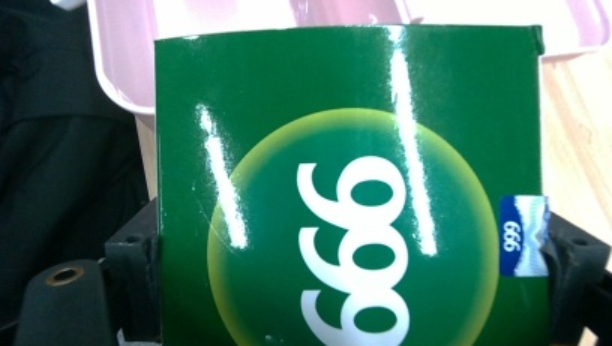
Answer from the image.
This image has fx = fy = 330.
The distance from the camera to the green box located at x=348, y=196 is 6 cm.
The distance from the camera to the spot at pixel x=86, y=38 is 28 cm.
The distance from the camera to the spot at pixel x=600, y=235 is 31 cm.
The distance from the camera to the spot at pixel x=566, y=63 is 35 cm.
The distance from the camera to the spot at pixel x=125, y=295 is 7 cm.
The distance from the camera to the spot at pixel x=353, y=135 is 6 cm.
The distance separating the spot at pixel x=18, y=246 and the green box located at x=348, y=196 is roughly 32 cm.
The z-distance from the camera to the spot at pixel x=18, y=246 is 27 cm.
